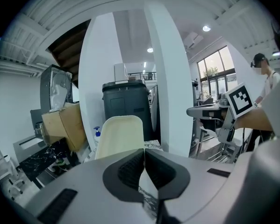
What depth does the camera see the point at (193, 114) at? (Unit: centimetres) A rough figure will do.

19 cm

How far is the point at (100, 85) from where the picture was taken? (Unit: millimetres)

992 mm

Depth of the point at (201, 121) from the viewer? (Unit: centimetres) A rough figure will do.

19 cm

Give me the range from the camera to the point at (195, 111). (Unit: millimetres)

182 mm

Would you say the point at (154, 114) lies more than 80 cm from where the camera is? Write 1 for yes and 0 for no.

1

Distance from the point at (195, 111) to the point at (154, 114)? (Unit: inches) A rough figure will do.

35 in

